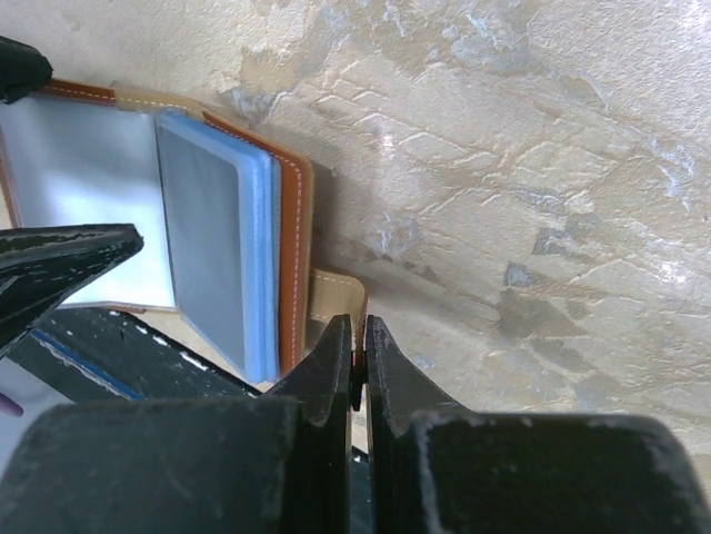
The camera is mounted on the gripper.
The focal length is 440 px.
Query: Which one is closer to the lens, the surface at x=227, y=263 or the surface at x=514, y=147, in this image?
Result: The surface at x=514, y=147.
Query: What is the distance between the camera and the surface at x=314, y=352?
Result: Approx. 10.8 centimeters.
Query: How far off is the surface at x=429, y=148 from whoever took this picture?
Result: Approx. 13.6 centimeters.
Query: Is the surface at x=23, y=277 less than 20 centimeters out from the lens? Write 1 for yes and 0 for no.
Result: 1
